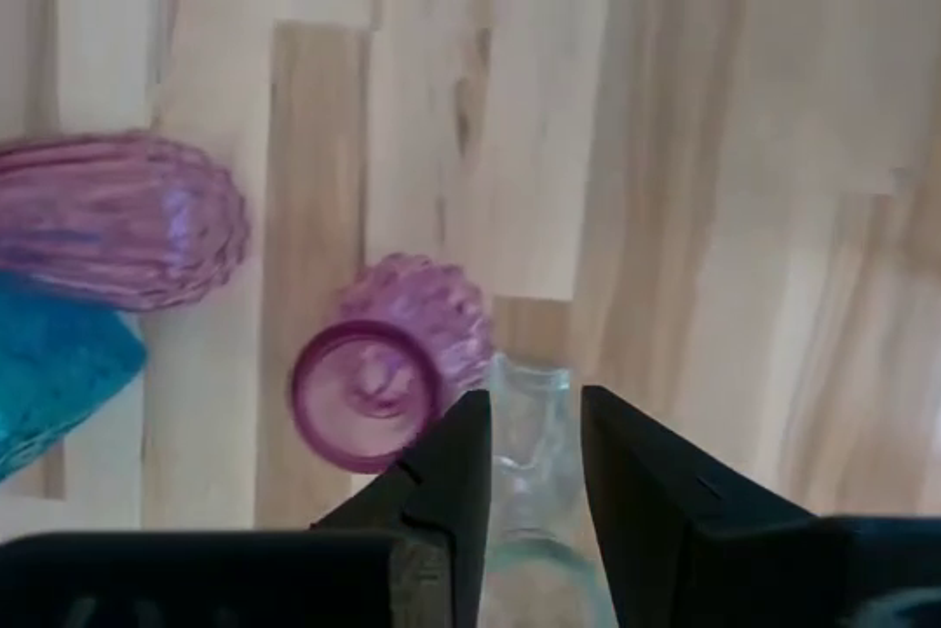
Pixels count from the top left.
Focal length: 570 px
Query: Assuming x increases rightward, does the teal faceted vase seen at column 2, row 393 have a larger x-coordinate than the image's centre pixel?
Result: no
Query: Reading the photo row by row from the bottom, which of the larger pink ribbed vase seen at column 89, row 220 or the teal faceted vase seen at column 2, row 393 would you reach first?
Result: the teal faceted vase
